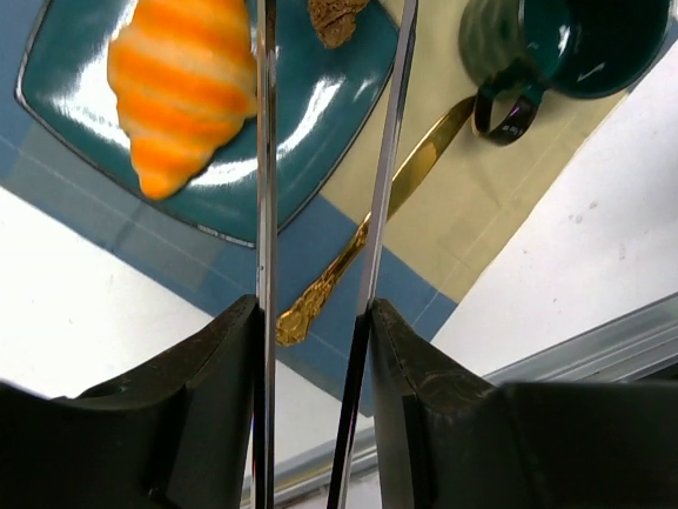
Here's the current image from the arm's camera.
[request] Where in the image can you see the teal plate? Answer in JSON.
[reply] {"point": [306, 111]}
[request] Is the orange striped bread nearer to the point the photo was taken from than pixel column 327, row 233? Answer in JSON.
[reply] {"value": true}
